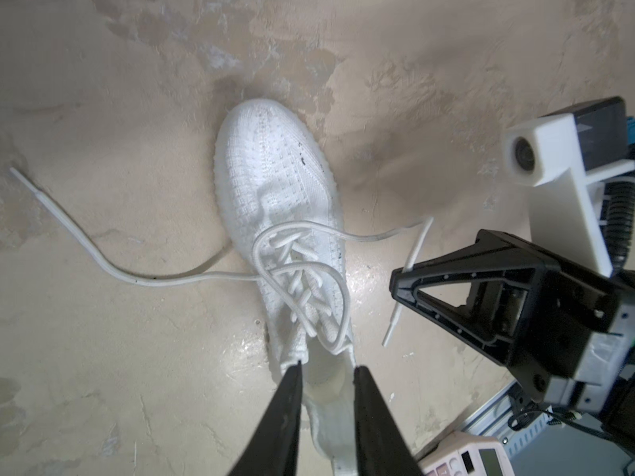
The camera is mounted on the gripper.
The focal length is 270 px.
what is distance of the sneaker near x=276, y=184 to the camera
Tell me briefly.
Maybe 19.9 centimetres.
pointing line of jaws within 3 centimetres of the sneaker near x=276, y=184
nope
